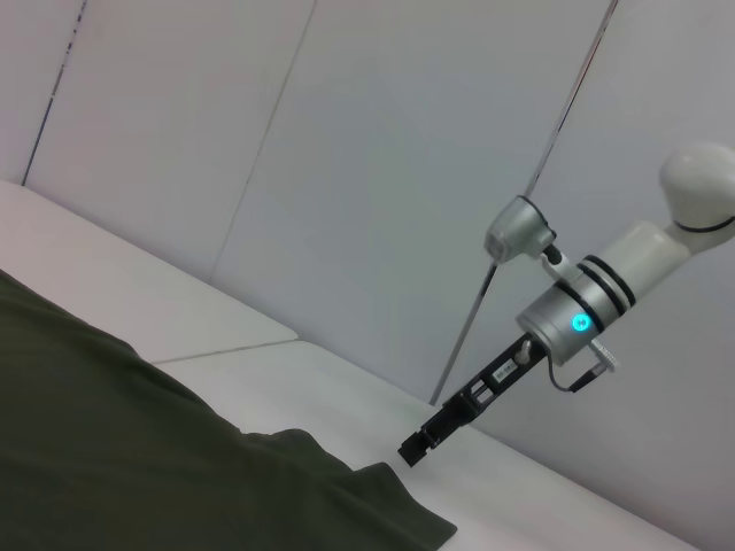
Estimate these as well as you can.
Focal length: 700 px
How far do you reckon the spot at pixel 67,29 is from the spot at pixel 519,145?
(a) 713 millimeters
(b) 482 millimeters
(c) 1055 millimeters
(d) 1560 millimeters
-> a
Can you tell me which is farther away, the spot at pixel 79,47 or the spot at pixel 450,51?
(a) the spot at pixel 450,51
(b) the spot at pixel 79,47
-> b
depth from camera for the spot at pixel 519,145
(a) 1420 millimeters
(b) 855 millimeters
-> b
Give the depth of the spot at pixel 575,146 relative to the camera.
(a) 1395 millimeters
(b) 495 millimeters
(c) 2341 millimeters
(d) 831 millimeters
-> d
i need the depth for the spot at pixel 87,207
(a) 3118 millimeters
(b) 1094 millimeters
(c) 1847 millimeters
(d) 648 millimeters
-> b
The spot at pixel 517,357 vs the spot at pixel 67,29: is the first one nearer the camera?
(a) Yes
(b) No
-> a
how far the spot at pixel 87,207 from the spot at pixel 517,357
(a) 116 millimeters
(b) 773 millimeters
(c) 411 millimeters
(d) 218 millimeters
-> b
